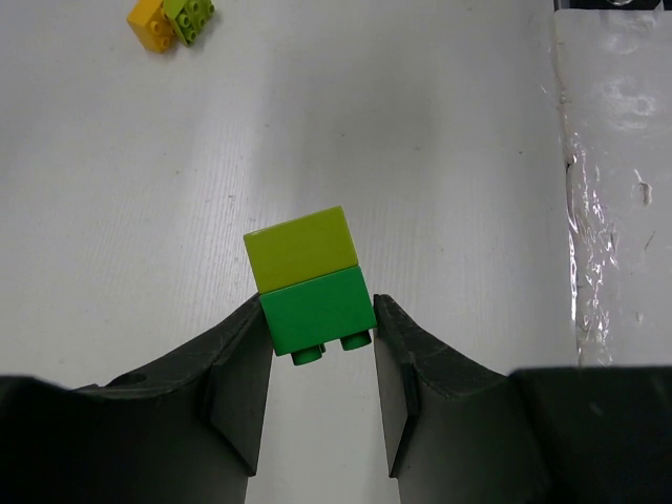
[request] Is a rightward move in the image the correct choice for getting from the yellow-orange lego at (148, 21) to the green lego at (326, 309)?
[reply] Yes
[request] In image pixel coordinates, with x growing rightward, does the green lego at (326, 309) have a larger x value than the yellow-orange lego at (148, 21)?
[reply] Yes
